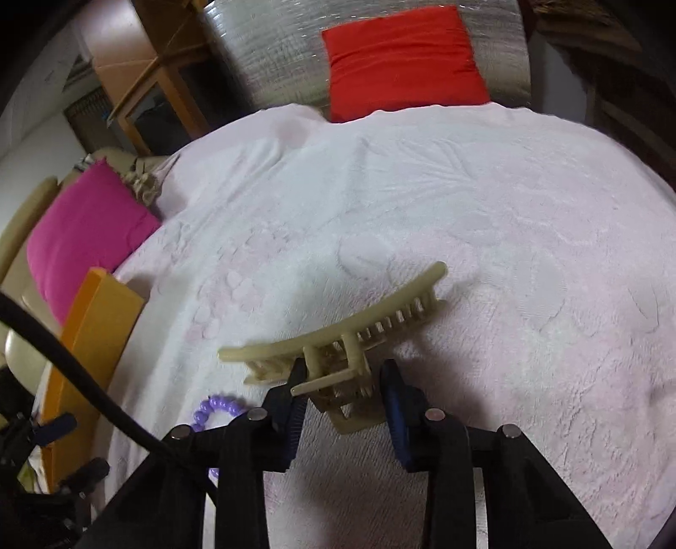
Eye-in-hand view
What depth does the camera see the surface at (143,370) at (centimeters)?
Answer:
Approximately 18.9 cm.
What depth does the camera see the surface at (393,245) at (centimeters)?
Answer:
Approximately 17.0 cm.
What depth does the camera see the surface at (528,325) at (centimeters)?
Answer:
Approximately 11.3 cm.
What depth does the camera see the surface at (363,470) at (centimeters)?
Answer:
Approximately 10.0 cm.
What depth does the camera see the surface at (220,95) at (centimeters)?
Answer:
Approximately 66.2 cm.
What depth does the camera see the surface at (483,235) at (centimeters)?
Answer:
Approximately 15.4 cm.
